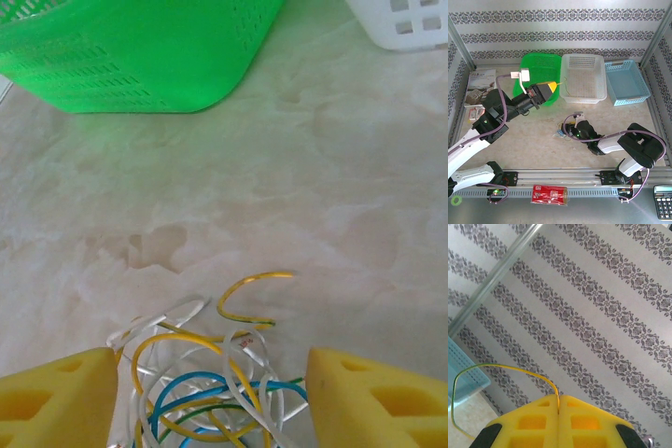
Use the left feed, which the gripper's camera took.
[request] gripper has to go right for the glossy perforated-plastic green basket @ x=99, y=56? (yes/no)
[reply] No
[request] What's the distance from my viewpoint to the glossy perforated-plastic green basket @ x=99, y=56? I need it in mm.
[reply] Approximately 186 millimetres
